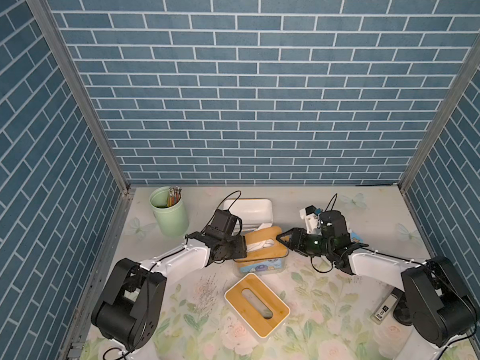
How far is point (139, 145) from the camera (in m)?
1.116
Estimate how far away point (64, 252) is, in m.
0.881
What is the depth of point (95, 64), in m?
0.881
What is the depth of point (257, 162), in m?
1.172
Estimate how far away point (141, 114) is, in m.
1.010
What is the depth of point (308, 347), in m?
0.833
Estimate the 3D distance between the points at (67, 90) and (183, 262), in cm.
71.3
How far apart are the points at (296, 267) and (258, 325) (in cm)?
25.6
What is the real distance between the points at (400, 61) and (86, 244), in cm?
116.1
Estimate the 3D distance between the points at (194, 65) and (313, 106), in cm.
40.5
